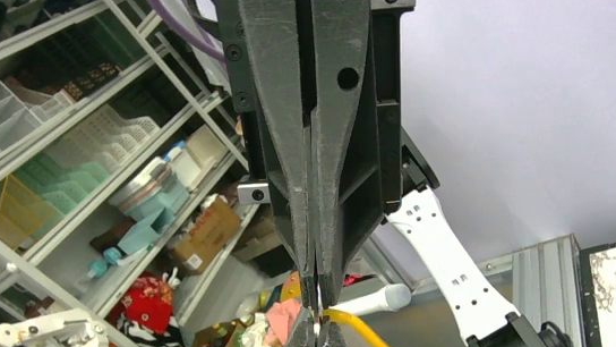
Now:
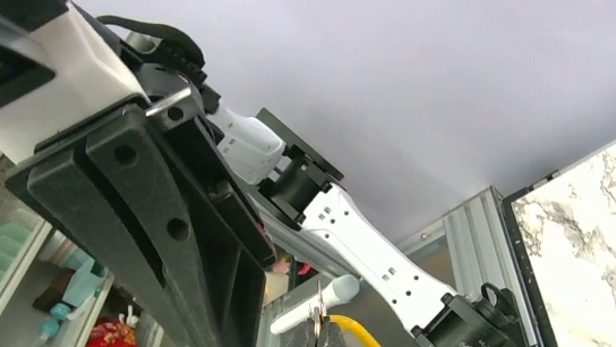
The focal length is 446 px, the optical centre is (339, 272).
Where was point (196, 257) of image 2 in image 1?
[347, 155]
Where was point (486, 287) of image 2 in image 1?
[547, 325]
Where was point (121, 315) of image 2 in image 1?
[165, 274]
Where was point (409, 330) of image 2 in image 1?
[464, 338]
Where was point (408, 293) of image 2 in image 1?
[473, 302]
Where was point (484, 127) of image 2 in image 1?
[583, 172]
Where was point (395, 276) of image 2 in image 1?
[465, 283]
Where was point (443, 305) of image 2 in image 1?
[506, 322]
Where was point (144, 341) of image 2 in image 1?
[178, 305]
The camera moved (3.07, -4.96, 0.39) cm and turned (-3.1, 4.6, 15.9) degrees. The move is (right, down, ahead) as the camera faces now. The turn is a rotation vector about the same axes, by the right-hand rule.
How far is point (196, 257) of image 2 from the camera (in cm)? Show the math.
Same point in image 1: (347, 155)
Lens distortion: small
Corrected for the turn = (347, 155) rotated by (3.1, -4.6, -15.9) degrees = (275, 136)
Parallax in y = 136 - 257 = -121 px
Pixels from centre = 136 - 272 = -136 px
Depth = (focal length · move down - pixels from centre · move ahead) / parallax = (446 · (-4.96) - (-136) · 0.39) / (-121) = (-2212.16 - (-53.04)) / (-121) = -2159.12 / (-121) = 17.8 cm
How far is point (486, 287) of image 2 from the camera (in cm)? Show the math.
Same point in image 1: (547, 325)
Lens distortion: small
Corrected for the turn = (547, 325) rotated by (3.1, -4.6, -15.9) degrees = (508, 248)
Parallax in y = 248 - 287 = -39 px
Pixels from centre = 248 - 272 = -24 px
Depth = (focal length · move down - pixels from centre · move ahead) / parallax = (446 · (-4.96) - (-24) · 0.39) / (-39) = (-2212.16 - (-9.36)) / (-39) = -2202.8 / (-39) = 56.5 cm
